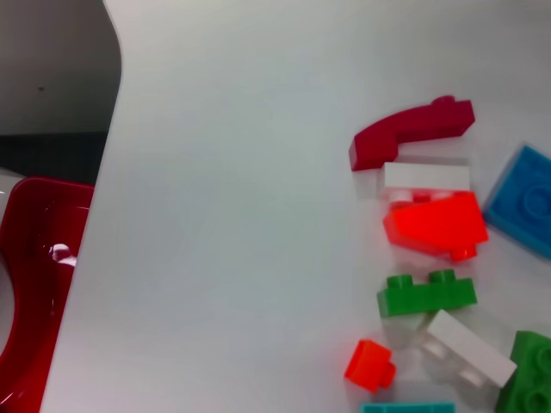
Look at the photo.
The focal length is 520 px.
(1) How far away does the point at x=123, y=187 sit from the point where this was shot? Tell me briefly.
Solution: 20.6 centimetres.
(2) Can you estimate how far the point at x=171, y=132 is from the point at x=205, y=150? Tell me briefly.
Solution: I get 1.6 centimetres.
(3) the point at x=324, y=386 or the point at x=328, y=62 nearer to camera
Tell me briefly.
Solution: The point at x=324, y=386, by the look of it.
